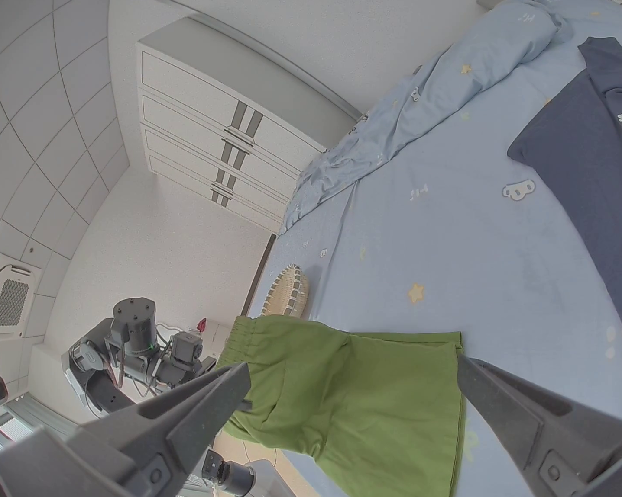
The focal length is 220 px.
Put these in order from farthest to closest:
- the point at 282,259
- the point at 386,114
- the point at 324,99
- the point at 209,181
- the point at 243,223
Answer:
the point at 243,223 > the point at 209,181 > the point at 324,99 > the point at 282,259 > the point at 386,114

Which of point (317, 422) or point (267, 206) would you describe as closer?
point (317, 422)

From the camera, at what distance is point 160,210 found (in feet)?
10.772

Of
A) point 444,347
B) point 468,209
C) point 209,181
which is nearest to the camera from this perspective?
point 444,347

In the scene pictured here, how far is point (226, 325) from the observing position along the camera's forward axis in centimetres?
331.2

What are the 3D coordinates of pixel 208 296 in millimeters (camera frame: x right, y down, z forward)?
(-1522, 700, 3201)

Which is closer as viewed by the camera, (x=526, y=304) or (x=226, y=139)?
(x=526, y=304)

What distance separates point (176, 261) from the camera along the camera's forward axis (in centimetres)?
306.0

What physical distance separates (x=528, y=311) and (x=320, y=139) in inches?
58.74

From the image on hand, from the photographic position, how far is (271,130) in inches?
56.00

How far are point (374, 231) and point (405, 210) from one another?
102 mm

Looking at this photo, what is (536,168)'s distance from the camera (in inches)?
8.66

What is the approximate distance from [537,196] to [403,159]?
418 millimetres

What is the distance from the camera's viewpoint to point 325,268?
70.5cm

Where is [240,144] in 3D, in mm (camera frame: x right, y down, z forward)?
(-553, -782, 1617)

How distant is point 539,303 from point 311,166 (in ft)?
4.521

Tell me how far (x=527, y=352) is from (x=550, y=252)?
0.126 m

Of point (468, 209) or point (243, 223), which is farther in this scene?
point (243, 223)

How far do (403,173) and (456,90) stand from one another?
0.270 m

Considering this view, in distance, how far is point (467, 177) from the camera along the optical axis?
1.146ft

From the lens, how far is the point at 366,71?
1.294 metres

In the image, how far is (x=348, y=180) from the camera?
847 mm

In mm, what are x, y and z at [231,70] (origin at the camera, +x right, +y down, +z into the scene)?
(-560, -1151, 1224)
